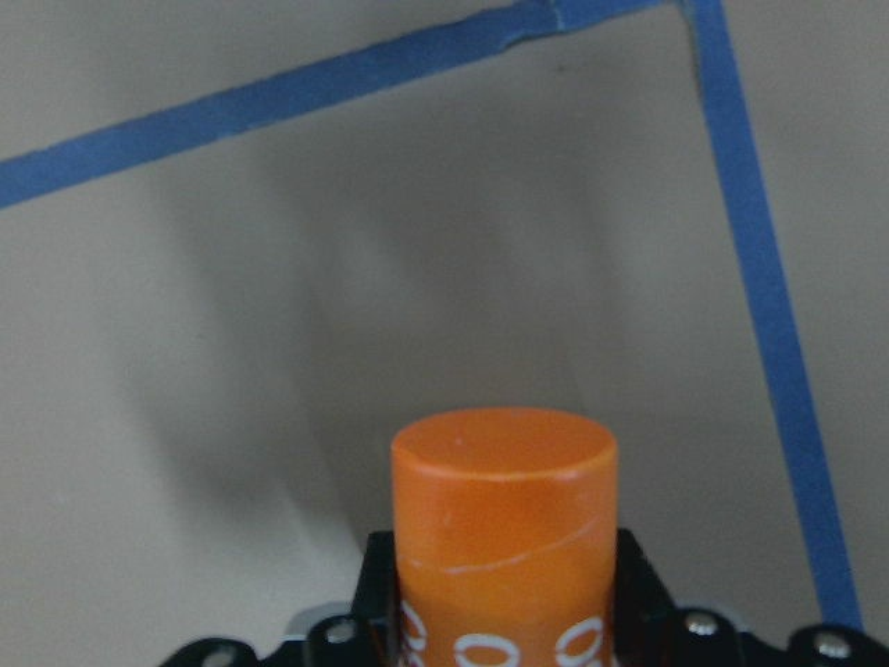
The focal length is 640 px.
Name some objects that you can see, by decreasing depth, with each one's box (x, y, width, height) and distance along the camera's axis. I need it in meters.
1. blue tape: [683, 0, 180, 629], 0.148 m
2. blue tape: [0, 0, 663, 208], 0.145 m

